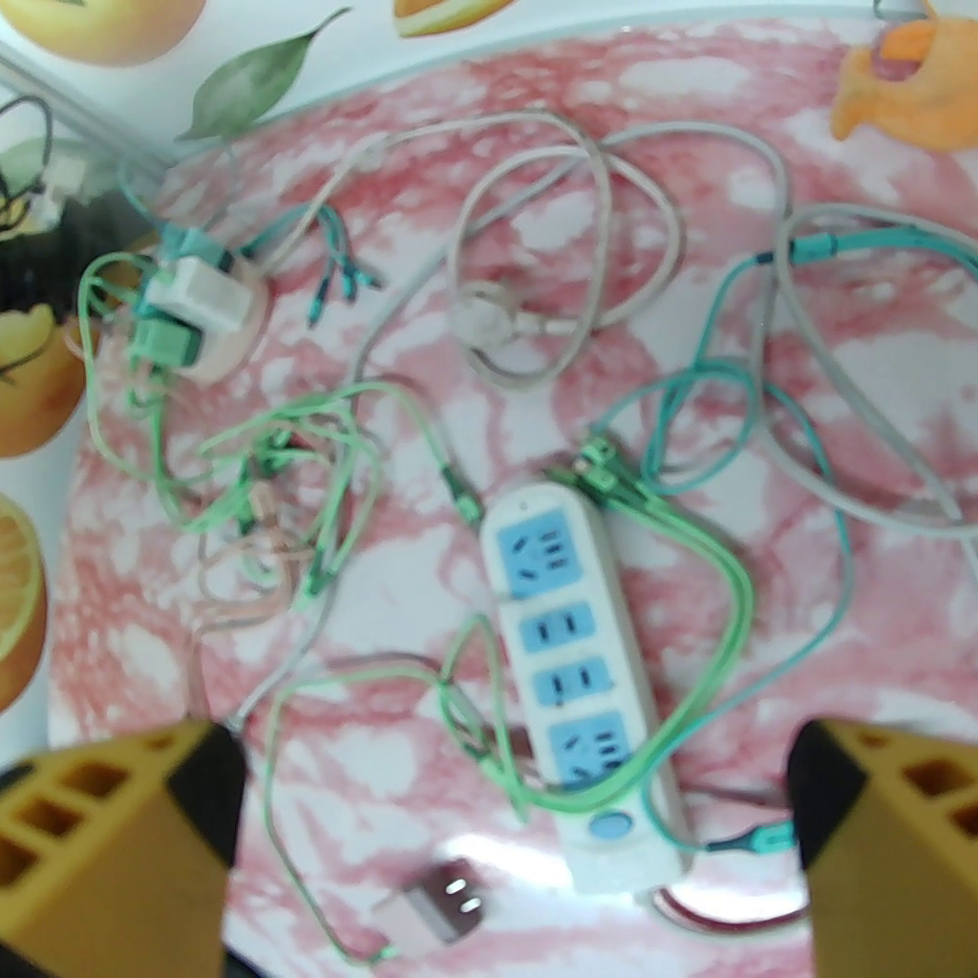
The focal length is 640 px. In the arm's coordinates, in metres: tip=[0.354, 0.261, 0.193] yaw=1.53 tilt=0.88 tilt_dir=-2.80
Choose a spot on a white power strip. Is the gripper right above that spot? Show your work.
White power strip: pixel (563, 649)
Spot straight below the gripper: (693, 704)
Error right in the image ≈ -0.053 m
Error up in the image ≈ 0.025 m
Image right, in the arm's axes = (cos(yaw), sin(yaw)) = (cos(1.53), sin(1.53)) = (0.041, 0.999)
Image up, in the arm's axes = (-sin(yaw), cos(yaw)) = (-0.999, 0.041)
Move = error right * image right + error up * image up = -0.053 * (0.041, 0.999) + 0.025 * (-0.999, 0.041) = (-0.027, -0.052) m
Goal = tip + move = (0.354, 0.261) + (-0.027, -0.052) = (0.327, 0.209) m
Distance to move = sqrt((-0.027)^2 + (-0.052)^2) = 0.059 m
Lined up (within 0.02 m)? 0.059 >= 0.02, so no
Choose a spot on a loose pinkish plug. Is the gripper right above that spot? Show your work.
Loose pinkish plug: pixel (429, 910)
Spot straight below the gripper: (693, 704)
Error right in the image ≈ -0.128 m
Error up in the image ≈ -0.114 m
Image right, in the arm's axes = (cos(yaw), sin(yaw)) = (cos(1.53), sin(1.53)) = (0.041, 0.999)
Image up, in the arm's axes = (-sin(yaw), cos(yaw)) = (-0.999, 0.041)
Move = error right * image right + error up * image up = -0.128 * (0.041, 0.999) + (-0.114) * (-0.999, 0.041) = (0.109, -0.133) m
Goal = tip + move = (0.354, 0.261) + (0.109, -0.133) = (0.463, 0.128) m
Distance to move = sqrt(0.109^2 + (-0.133)^2) = 0.172 m
Lined up (within 0.02 m)? 0.172 >= 0.02, so no
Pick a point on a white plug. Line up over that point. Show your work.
White plug: pixel (201, 291)
Spot straight below the gripper: (693, 704)
Error right in the image ≈ -0.273 m
Error up in the image ≈ 0.238 m
Image right, in the arm's axes = (cos(yaw), sin(yaw)) = (cos(1.53), sin(1.53)) = (0.041, 0.999)
Image up, in the arm's axes = (-sin(yaw), cos(yaw)) = (-0.999, 0.041)
Move = error right * image right + error up * image up = -0.273 * (0.041, 0.999) + 0.238 * (-0.999, 0.041) = (-0.249, -0.263) m
Goal = tip + move = (0.354, 0.261) + (-0.249, -0.263) = (0.105, -0.002) m
Distance to move = sqrt((-0.249)^2 + (-0.263)^2) = 0.362 m
Lined up to begin with (within 0.02 m)? 0.362 >= 0.02, so no
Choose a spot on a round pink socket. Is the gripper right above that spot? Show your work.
Round pink socket: pixel (229, 348)
Spot straight below the gripper: (693, 704)
Error right in the image ≈ -0.296 m
Error up in the image ≈ 0.226 m
Image right, in the arm's axes = (cos(yaw), sin(yaw)) = (cos(1.53), sin(1.53)) = (0.041, 0.999)
Image up, in the arm's axes = (-sin(yaw), cos(yaw)) = (-0.999, 0.041)
Move = error right * image right + error up * image up = -0.296 * (0.041, 0.999) + 0.226 * (-0.999, 0.041) = (-0.238, -0.286) m
Goal = tip + move = (0.354, 0.261) + (-0.238, -0.286) = (0.116, -0.025) m
Distance to move = sqrt((-0.238)^2 + (-0.286)^2) = 0.372 m
Lined up (within 0.02 m)? 0.372 >= 0.02, so no
